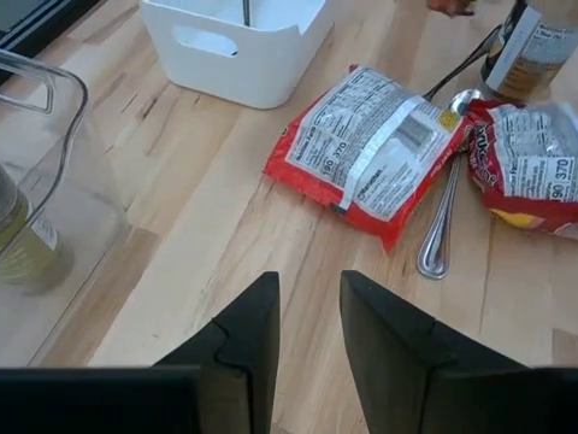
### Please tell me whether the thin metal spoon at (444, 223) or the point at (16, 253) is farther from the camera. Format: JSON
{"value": "thin metal spoon at (444, 223)"}

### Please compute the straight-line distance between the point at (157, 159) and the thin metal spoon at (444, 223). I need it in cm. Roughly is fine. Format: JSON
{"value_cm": 23}

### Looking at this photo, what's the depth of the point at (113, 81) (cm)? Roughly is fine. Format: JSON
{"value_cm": 37}

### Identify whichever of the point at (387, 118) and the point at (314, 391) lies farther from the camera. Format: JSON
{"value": "point at (387, 118)"}

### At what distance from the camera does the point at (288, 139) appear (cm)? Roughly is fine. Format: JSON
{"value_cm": 29}

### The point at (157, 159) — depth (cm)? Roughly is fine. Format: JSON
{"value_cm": 32}

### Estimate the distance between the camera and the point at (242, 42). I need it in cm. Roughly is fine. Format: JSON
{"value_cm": 29}

